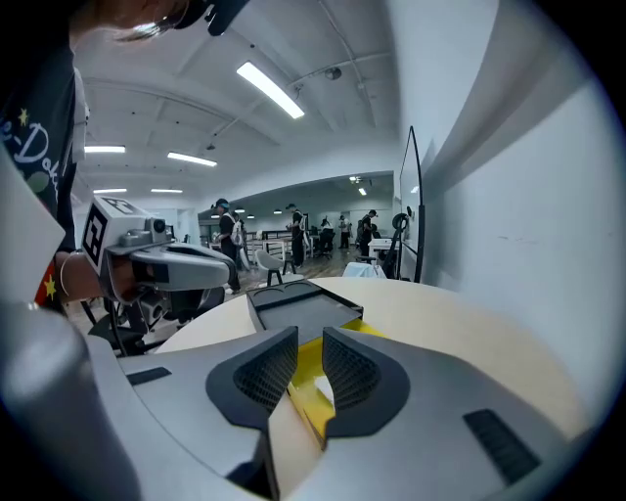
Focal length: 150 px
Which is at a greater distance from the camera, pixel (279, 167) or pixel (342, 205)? Looks like pixel (342, 205).
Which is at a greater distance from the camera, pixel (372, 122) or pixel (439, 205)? Looks like pixel (372, 122).
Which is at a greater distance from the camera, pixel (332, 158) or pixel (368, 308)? Looks like pixel (332, 158).
